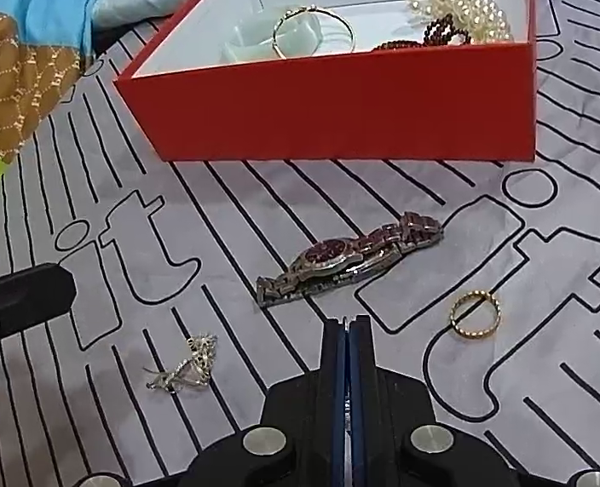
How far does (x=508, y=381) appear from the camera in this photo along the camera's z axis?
0.579ft

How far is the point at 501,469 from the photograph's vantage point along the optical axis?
69 mm

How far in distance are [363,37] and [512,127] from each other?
16.5 cm

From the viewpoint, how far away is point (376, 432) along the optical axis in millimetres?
84

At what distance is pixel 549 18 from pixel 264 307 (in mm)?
259

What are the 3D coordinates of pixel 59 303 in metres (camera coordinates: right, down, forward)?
(-0.085, 0.022, 0.173)

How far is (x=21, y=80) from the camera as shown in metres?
0.51

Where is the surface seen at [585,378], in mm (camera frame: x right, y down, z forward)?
(100, 50, 165)

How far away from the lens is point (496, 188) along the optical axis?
22.9 cm

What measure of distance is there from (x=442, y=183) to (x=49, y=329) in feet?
0.73

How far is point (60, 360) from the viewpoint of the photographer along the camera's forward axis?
25.5 cm

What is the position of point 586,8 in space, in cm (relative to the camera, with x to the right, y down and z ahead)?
(19.0, -15.6, 29.0)

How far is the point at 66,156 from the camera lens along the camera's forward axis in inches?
14.88

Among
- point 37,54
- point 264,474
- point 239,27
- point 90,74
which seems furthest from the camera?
point 37,54

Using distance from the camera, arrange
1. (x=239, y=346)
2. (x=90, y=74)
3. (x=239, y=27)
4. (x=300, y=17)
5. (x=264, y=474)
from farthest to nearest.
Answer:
(x=90, y=74) > (x=239, y=27) > (x=300, y=17) > (x=239, y=346) > (x=264, y=474)

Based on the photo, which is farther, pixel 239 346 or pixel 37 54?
pixel 37 54

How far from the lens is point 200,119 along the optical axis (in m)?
0.28

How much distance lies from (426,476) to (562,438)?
0.368ft

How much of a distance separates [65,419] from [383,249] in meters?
0.17

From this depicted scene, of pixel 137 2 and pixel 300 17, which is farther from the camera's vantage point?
pixel 137 2

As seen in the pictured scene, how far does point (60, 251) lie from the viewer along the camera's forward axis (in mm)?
307

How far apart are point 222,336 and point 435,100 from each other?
0.14 meters

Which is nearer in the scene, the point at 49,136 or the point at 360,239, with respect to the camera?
the point at 360,239
